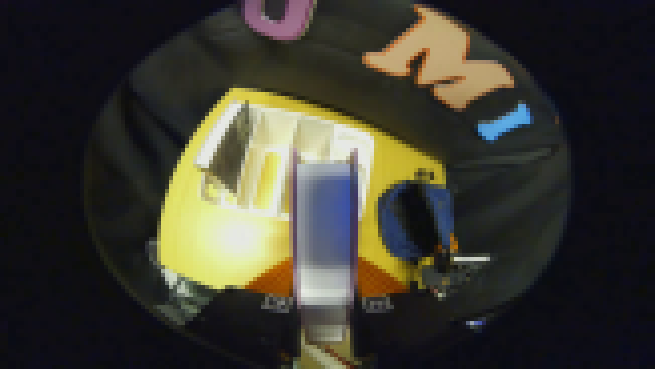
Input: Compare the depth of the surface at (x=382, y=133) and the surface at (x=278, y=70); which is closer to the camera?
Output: the surface at (x=278, y=70)
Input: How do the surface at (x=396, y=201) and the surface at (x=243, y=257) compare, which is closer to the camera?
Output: the surface at (x=243, y=257)
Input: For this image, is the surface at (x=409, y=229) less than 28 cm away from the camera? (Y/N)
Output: N
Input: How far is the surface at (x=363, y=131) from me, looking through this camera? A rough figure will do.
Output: ~59 cm
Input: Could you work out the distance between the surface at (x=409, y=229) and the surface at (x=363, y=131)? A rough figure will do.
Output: ~46 cm
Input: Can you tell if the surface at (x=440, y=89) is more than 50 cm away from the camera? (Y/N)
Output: N
